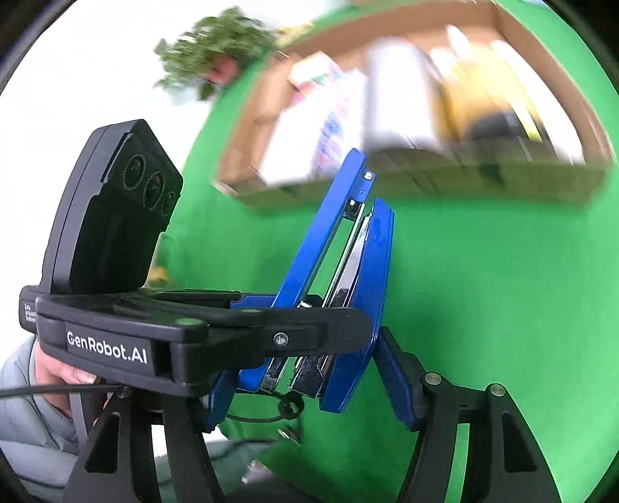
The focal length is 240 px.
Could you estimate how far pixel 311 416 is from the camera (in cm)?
26.3

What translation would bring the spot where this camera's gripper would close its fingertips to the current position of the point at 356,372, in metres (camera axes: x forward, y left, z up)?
(-0.015, -0.024, -0.017)

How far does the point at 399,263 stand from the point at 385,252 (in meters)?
0.13

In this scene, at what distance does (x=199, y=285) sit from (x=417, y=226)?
1.507 feet

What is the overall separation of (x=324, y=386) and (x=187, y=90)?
1.09 m

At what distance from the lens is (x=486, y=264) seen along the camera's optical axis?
18.4 cm

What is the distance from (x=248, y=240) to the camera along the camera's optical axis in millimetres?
419

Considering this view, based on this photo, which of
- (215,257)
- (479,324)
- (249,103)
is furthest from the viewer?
(215,257)

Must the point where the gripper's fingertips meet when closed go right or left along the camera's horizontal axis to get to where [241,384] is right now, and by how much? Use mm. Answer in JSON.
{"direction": "left", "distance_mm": 30}

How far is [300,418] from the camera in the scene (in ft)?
0.89

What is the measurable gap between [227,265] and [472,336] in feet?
1.35

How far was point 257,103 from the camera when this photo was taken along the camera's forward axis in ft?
1.20

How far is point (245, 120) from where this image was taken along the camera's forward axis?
0.36 m

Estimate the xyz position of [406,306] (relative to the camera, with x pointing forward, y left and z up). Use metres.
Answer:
(0.229, -0.100, -0.039)

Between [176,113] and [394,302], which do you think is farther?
[176,113]

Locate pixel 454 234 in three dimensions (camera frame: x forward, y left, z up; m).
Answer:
(0.211, -0.149, 0.034)

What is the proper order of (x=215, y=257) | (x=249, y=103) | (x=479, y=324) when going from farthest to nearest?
1. (x=215, y=257)
2. (x=249, y=103)
3. (x=479, y=324)

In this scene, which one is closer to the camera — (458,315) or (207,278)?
(458,315)

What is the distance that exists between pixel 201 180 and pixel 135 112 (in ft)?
1.42

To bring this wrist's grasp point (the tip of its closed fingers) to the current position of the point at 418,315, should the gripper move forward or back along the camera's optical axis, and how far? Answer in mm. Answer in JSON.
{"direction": "forward", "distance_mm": 90}

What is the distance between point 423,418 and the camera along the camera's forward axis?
6.1cm

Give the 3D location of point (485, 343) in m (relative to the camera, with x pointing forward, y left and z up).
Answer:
(0.170, -0.164, -0.069)

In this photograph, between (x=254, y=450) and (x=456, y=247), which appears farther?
(x=254, y=450)

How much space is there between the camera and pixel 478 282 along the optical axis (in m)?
0.19

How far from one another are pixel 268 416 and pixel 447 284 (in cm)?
30.0

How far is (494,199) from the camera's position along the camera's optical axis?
18.6 centimetres

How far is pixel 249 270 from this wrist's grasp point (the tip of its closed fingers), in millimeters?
290
